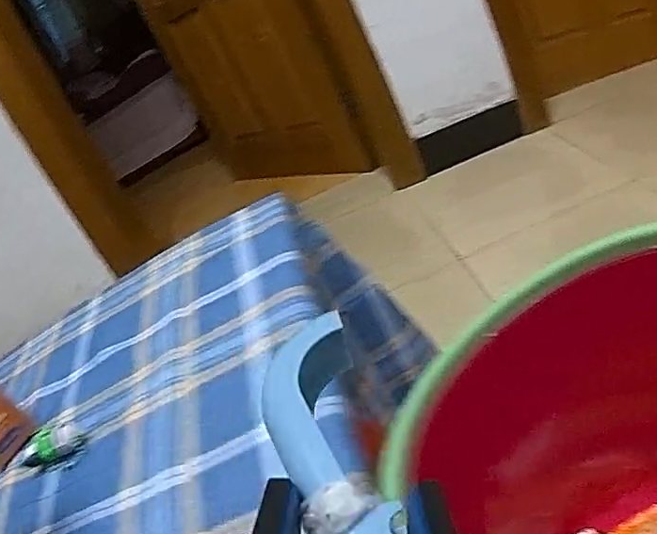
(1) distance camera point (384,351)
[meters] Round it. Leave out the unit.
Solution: 0.5
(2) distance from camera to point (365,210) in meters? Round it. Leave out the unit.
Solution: 1.7
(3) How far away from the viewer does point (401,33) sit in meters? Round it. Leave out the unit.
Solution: 1.5
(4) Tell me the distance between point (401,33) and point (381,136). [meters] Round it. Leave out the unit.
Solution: 0.3
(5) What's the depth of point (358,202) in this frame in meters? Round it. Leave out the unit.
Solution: 1.8
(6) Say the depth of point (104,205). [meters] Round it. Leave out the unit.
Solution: 1.6
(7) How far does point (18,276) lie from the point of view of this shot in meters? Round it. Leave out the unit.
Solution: 1.6
